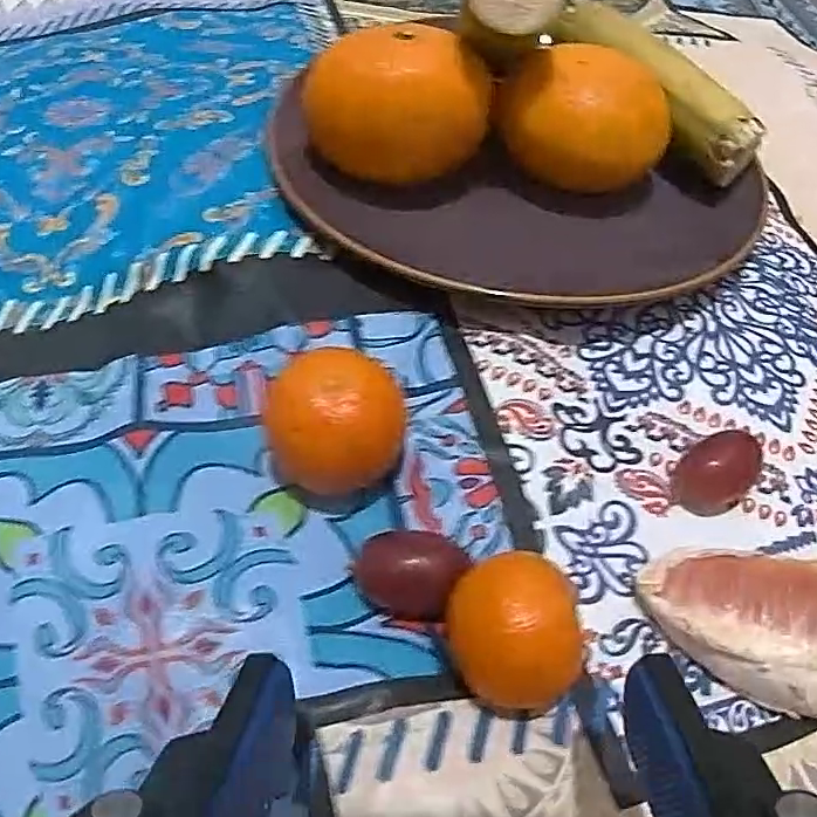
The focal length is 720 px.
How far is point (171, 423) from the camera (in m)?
0.190
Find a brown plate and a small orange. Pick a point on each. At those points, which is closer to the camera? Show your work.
Brown plate: at (489, 231), depth ≈ 24.2 cm
Small orange: at (515, 643), depth ≈ 14.3 cm
Compare the depths: 14.3 < 24.2
Closer to the camera: small orange
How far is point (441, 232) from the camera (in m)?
0.237
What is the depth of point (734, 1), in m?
0.434
